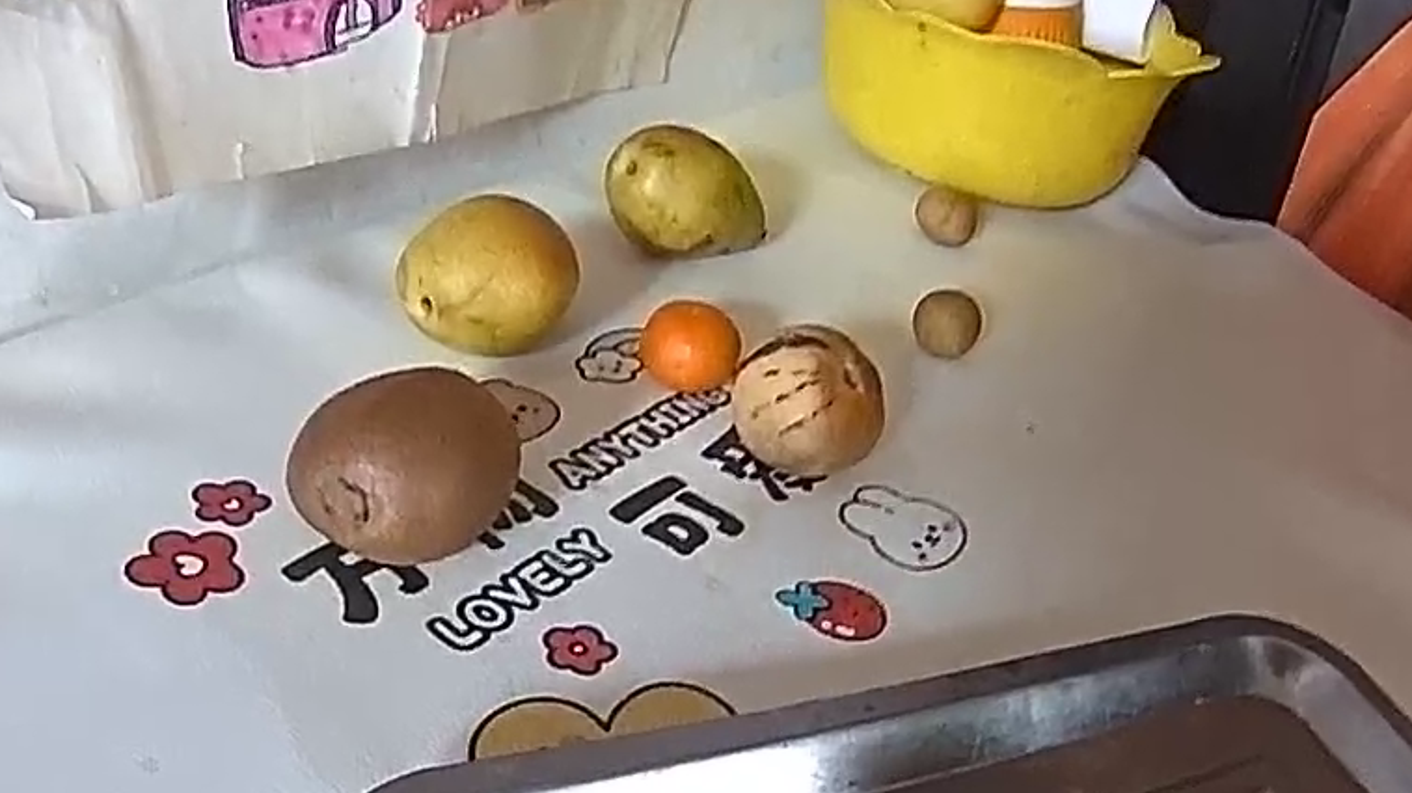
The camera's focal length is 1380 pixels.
- If a strip of tape covers one side edge of the picture far enough to hide the tangerine at (692, 343) but not the kiwi, which edge is it on: left or right?
(A) left
(B) right
- (B)
- A person stands in front of the camera, facing it. Which of their hands, right or left, is farther from the kiwi?
(A) right
(B) left
- (B)
- If the yellow bowl at (990, 101) were knocked straight sideways toward the closer of the photo's left and right edges, which edge would it head for, right or left?
(A) left
(B) right
- (B)
